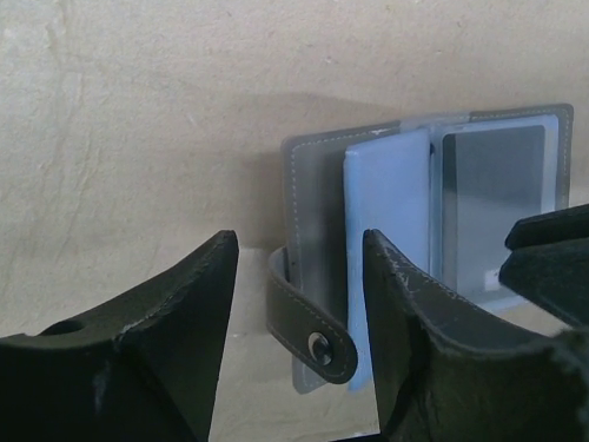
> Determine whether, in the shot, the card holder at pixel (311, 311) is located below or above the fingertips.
below
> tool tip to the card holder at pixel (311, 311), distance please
around 2.3 centimetres
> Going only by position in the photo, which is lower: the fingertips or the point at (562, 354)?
the point at (562, 354)
